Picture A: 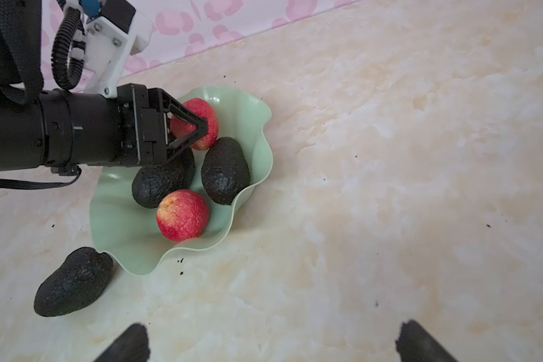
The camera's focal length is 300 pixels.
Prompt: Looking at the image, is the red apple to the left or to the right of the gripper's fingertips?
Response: Left

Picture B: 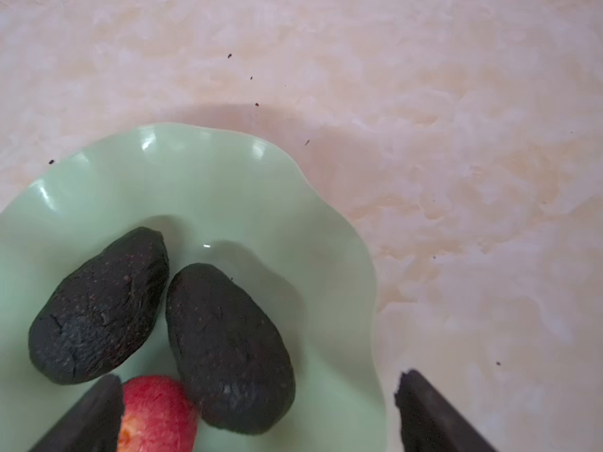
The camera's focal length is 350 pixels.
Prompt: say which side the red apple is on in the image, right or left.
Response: Left

